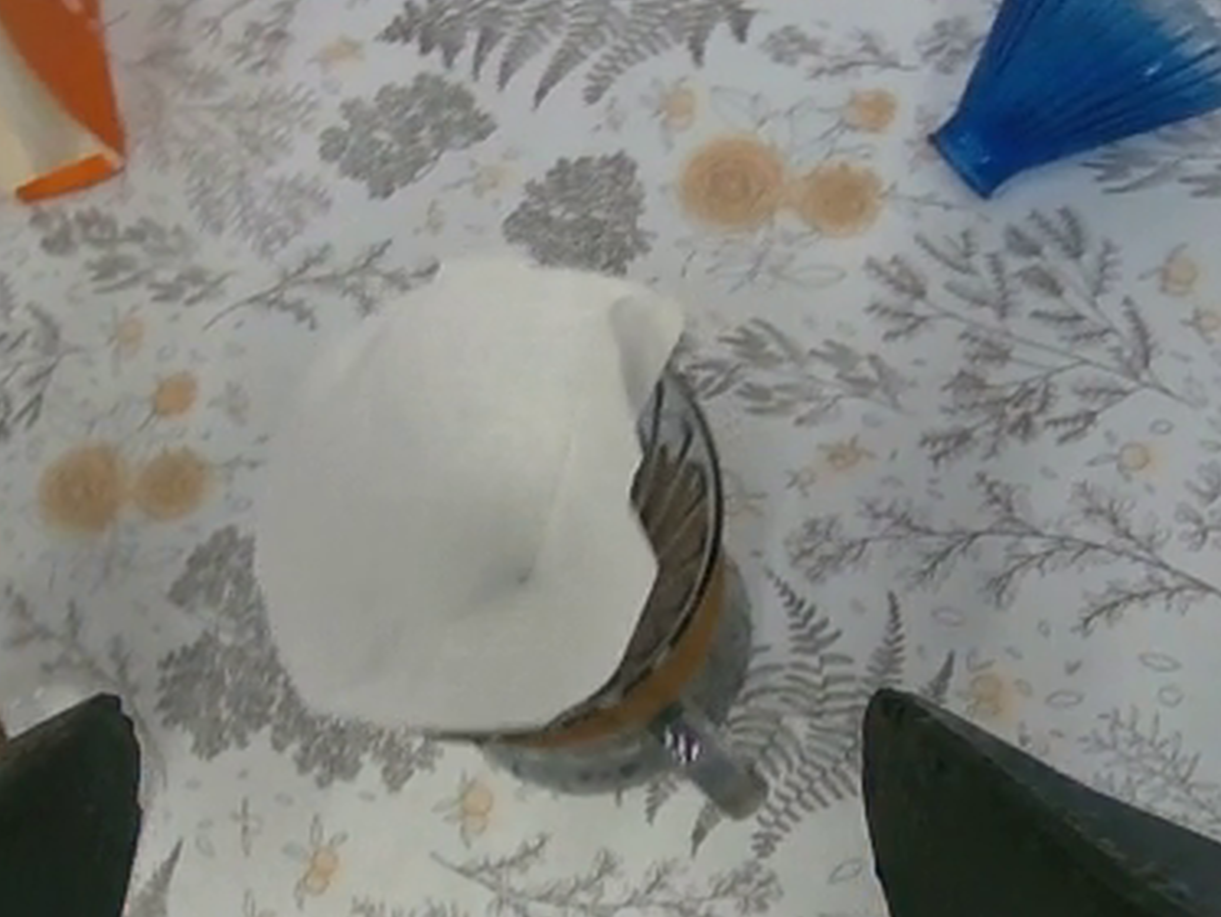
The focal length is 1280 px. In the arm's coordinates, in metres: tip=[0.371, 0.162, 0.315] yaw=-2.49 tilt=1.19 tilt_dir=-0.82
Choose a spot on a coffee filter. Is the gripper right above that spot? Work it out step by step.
Coffee filter: at (455, 566)
Spot straight below the gripper: (735, 885)
Offset right in the picture ~ -0.040 m
Offset up in the picture ~ 0.058 m
Picture right, in the arm's axes = (cos(yaw), sin(yaw)) = (cos(-2.49), sin(-2.49)) = (-0.795, -0.606)
Picture up, in the arm's axes = (-sin(yaw), cos(yaw)) = (0.606, -0.795)
Move = offset right * picture right + offset up * picture up = -0.040 * (-0.795, -0.606) + 0.058 * (0.606, -0.795) = (0.067, -0.022) m
Goal = tip + move = (0.371, 0.162) + (0.067, -0.022) = (0.438, 0.140) m
Length of the move = sqrt(0.067**2 + (-0.022)**2) = 0.071 m
Lined up (within 0.02 m)? 0.071 >= 0.02, so no
